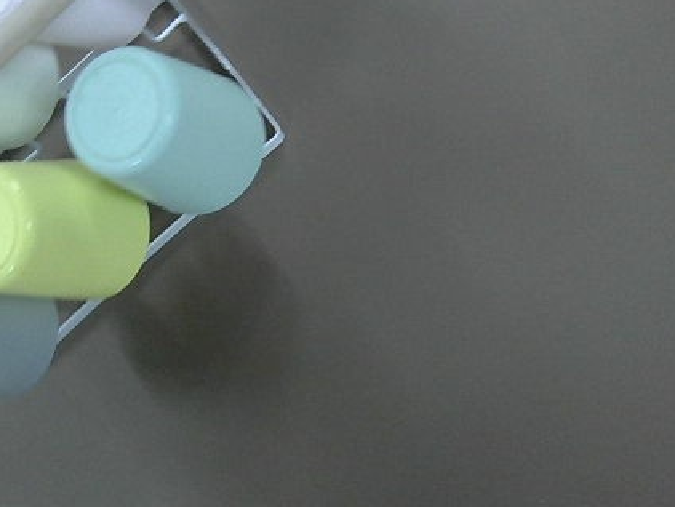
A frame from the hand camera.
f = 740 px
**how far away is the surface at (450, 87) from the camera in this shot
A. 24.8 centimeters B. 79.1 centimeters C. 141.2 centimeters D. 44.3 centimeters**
D.

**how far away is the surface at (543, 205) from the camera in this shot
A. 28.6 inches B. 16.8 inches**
B.

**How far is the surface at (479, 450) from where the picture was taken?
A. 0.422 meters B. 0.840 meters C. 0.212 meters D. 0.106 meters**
A.

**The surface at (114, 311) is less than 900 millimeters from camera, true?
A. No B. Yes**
B.

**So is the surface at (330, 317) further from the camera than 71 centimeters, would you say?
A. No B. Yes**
A.

